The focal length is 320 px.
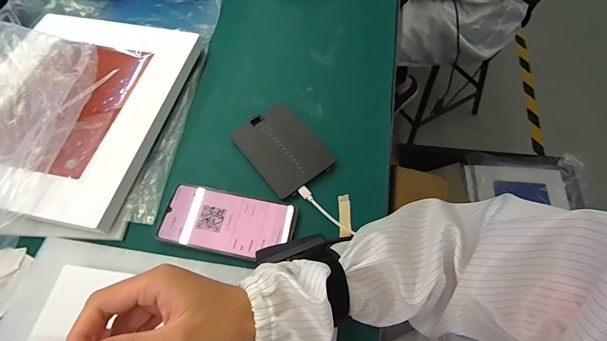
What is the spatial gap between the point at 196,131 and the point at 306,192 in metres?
0.17

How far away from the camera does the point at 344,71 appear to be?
18.55 inches

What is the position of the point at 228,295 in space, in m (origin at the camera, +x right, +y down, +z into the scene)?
(-0.054, 0.091, 0.231)

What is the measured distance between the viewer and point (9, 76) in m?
0.38

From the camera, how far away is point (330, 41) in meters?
0.50

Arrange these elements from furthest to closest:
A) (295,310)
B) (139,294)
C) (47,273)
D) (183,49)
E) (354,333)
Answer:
1. (183,49)
2. (47,273)
3. (354,333)
4. (295,310)
5. (139,294)

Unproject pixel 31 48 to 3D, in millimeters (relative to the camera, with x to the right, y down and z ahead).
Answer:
(-309, -138, 378)

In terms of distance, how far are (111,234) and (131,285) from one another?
0.18m

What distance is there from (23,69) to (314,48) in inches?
14.37

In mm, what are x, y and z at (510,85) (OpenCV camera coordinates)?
(906, -372, 1397)

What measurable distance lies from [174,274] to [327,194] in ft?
0.67

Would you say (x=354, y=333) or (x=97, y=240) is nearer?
(x=354, y=333)

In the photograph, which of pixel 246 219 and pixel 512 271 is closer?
pixel 512 271

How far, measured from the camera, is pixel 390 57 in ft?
1.56

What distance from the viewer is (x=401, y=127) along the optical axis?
4.025 ft

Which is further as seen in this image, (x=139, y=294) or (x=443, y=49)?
(x=443, y=49)

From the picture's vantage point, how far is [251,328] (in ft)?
0.73

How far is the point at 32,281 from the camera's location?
0.34 metres

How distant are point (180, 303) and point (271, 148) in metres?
0.23

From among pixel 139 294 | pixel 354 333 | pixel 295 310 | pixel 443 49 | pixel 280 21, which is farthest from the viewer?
pixel 443 49

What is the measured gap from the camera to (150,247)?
1.151 ft

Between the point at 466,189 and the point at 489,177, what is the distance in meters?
0.07

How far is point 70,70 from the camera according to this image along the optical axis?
37.9cm
